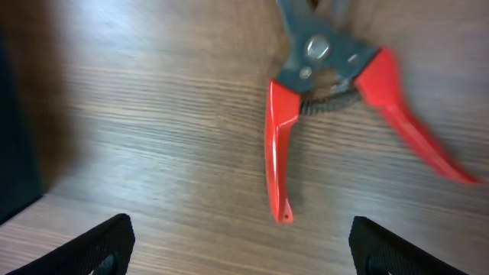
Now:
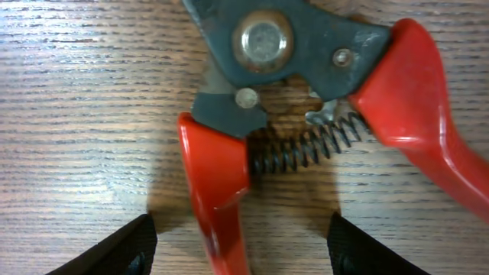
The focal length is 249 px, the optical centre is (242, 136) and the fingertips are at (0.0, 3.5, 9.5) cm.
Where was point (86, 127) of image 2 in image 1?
[214, 80]
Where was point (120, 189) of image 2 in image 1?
[222, 118]
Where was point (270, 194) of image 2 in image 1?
[305, 134]
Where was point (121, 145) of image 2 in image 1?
[230, 93]
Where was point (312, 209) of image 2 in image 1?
[327, 147]
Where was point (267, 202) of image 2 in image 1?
[302, 138]
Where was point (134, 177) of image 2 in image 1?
[232, 113]
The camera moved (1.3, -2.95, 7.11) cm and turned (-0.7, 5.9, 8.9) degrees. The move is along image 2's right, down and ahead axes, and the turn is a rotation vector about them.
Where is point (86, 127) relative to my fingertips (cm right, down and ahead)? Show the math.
In image 1: (214, 80)
Lens distortion: small
Corrected for the turn = (214, 80) rotated by (0.7, -5.9, -8.9) degrees = (179, 83)
Parallax in x = 179 - 86 = 93 px
Pixels from centre = 179 - 242 = -63 px
Depth = (focal length * move right - pixels from centre * move ahead) / parallax = (249 * 1.3 - (-63) * 7.11) / 93 = (323.7 - (-447.93)) / 93 = 771.63 / 93 = 8.3 cm
Right of the camera = (x - centre x) * depth / focal length = (86 - 242) * 8.3 / 249 = -5.2 cm
Down from the camera = (y - centre y) * depth / focal length = (127 - 136) * 8.3 / 249 = -0.3 cm
Offset = (right, down, depth) - fingertips = (-5.2, -0.3, 8.3) - (0.0, 3.5, 9.5) = (-5.2, -3.8, -1.2) cm
Would the fingertips close on that exact spot? no
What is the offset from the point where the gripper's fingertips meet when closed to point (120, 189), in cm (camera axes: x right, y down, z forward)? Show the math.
In image 1: (222, 118)
Lens distortion: small
Corrected for the turn = (222, 118) rotated by (0.7, -5.9, -8.9) degrees = (193, 120)
Parallax in x = 193 - 120 = 73 px
Pixels from centre = 193 - 242 = -49 px
Depth = (focal length * move right - pixels from centre * move ahead) / parallax = (249 * 1.3 - (-49) * 7.11) / 73 = (323.7 - (-348.39)) / 73 = 672.09 / 73 = 9.2 cm
Right of the camera = (x - centre x) * depth / focal length = (120 - 242) * 9.2 / 249 = -4.5 cm
Down from the camera = (y - centre y) * depth / focal length = (189 - 136) * 9.2 / 249 = 2.0 cm
Offset = (right, down, depth) - fingertips = (-4.5, 2.0, 9.2) - (0.0, 3.5, 9.5) = (-4.5, -1.5, -0.3) cm
Would the fingertips close on that exact spot? maybe
